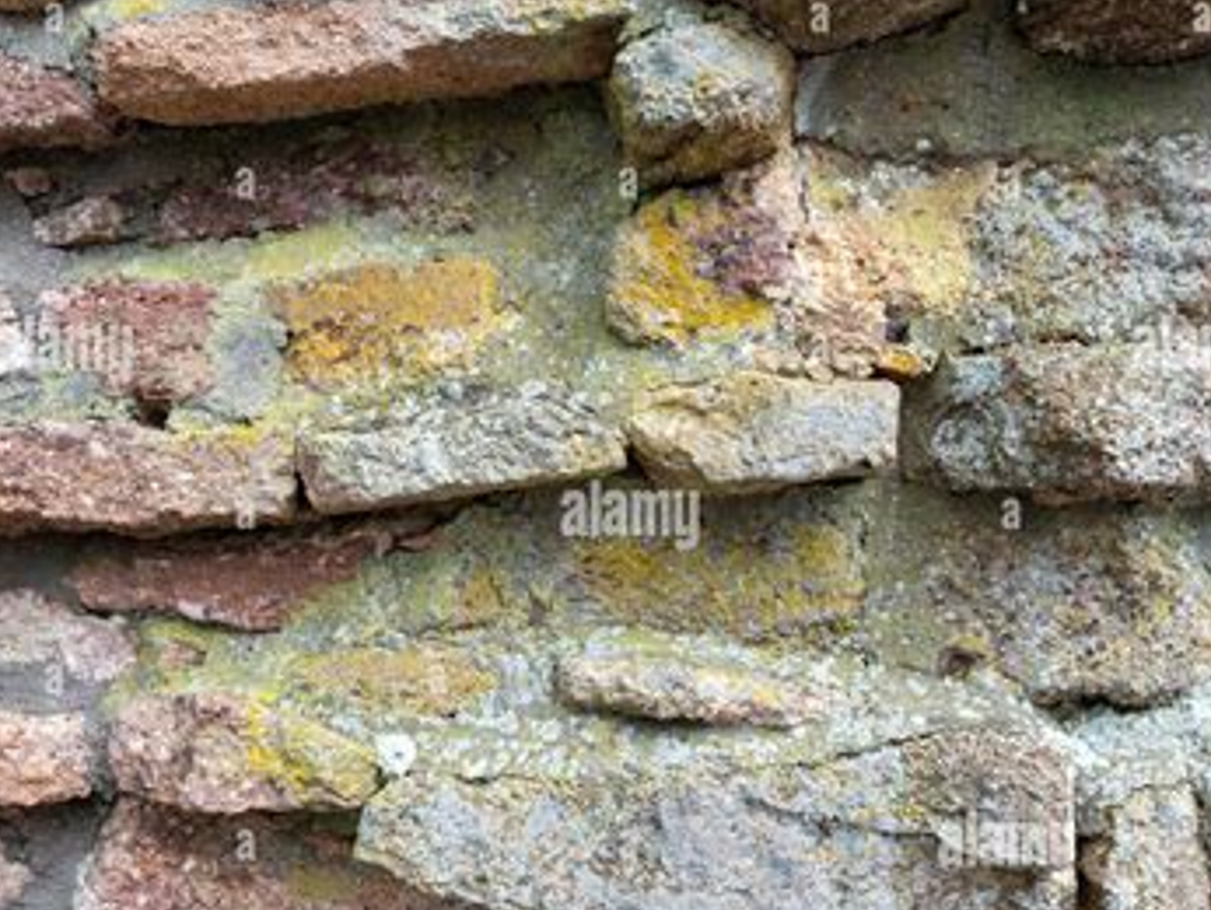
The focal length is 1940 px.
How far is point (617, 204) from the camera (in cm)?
116.4
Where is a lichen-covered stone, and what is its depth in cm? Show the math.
Pixel: (768, 838)
Opposite edges: (362, 852), (1069, 831)
Size in the image = sqrt((1069 - 362)^2 + (852 - 831)^2) = 707 px
Actual size ≈ 41.0 cm
Depth = focal length * actual size / size in the image = 1940 * 41.0 / 707 = 112.5 cm
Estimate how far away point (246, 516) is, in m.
1.139
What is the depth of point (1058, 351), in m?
1.131
